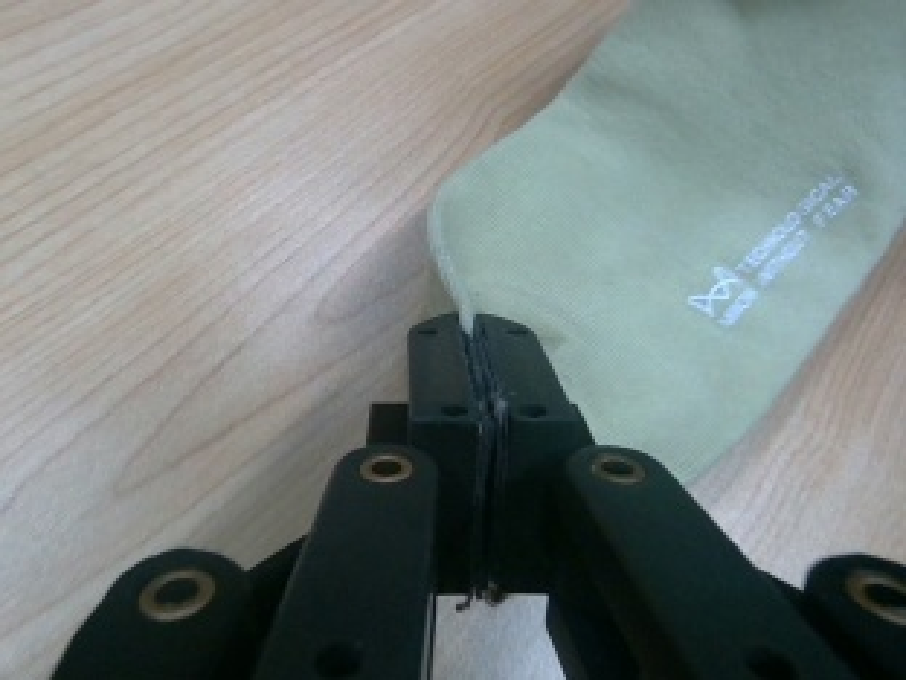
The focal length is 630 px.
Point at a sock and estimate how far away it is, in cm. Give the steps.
Pixel: (669, 225)
Edge pixels: (590, 61), (853, 289)
Size in pixels = √((853 − 590)² + (289 − 61)²) = 348 px
Actual size ≈ 8.6 cm
Distance = focal length × actual size / size in pixels = 630 × 8.6 / 348 = 15.6 cm
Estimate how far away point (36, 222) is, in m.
0.133
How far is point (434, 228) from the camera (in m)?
0.128
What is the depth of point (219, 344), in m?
0.127
